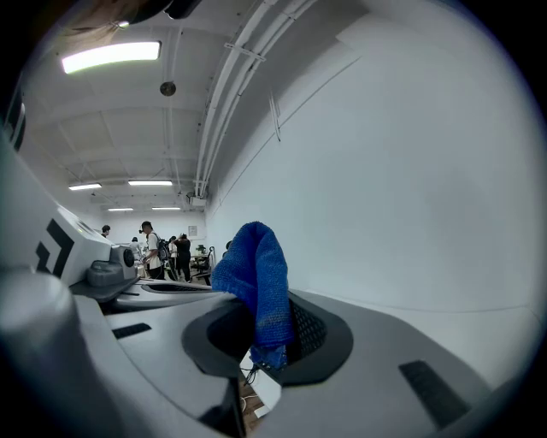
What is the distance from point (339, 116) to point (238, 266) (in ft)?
2.961

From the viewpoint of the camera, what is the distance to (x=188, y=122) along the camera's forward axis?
1923 millimetres

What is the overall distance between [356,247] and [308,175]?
520 mm

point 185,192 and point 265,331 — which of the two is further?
point 185,192

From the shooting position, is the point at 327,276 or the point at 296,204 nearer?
the point at 327,276

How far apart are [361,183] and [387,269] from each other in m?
0.406

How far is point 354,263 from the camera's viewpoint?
565 mm

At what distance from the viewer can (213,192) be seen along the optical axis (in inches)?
131.18

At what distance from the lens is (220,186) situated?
273.2 centimetres

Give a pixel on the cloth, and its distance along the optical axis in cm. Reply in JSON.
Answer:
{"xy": [257, 277], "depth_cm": 9.4}

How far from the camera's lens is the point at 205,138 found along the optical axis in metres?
1.555

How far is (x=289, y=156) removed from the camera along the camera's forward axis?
0.946m

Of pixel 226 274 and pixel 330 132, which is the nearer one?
pixel 226 274

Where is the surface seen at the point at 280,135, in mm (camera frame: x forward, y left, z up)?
(1020, -76, 773)

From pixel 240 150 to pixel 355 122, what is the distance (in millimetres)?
1647

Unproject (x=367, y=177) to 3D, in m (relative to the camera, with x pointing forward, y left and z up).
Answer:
(0.502, -0.444, 0.210)

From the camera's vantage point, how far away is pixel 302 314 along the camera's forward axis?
0.233 feet

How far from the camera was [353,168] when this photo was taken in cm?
55.7
